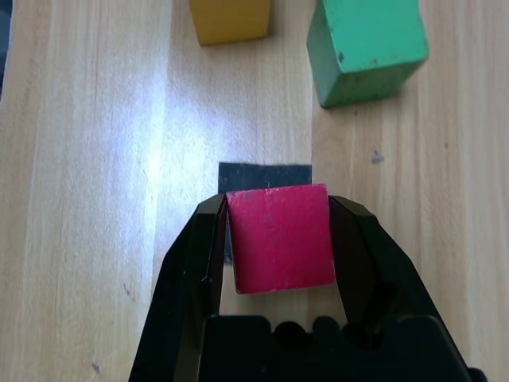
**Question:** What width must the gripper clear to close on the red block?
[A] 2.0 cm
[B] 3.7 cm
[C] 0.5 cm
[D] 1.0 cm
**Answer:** B

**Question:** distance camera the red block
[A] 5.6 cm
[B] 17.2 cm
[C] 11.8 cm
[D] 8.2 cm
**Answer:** C

